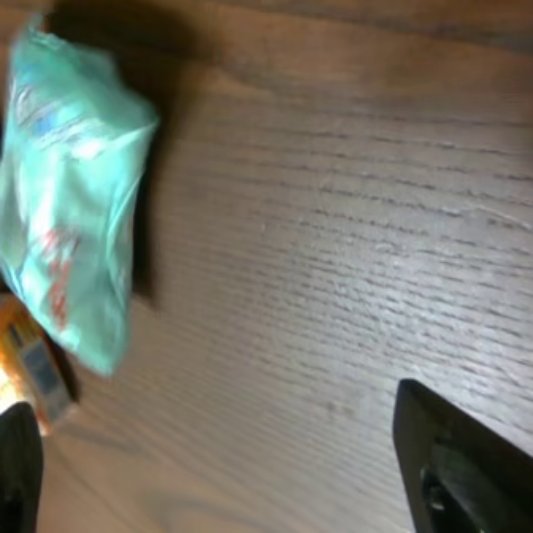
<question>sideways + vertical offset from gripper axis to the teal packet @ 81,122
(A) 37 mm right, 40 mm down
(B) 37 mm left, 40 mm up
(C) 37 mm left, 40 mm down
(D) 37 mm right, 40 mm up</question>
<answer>B</answer>
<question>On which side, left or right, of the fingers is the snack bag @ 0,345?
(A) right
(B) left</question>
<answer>B</answer>
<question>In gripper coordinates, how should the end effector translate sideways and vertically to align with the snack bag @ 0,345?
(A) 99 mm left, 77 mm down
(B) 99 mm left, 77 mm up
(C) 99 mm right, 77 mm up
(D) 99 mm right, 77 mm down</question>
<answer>A</answer>
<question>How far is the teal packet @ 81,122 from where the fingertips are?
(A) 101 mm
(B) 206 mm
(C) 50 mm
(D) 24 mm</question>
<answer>A</answer>
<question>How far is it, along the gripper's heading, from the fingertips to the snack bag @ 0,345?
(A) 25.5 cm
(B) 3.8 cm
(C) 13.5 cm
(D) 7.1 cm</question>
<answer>C</answer>
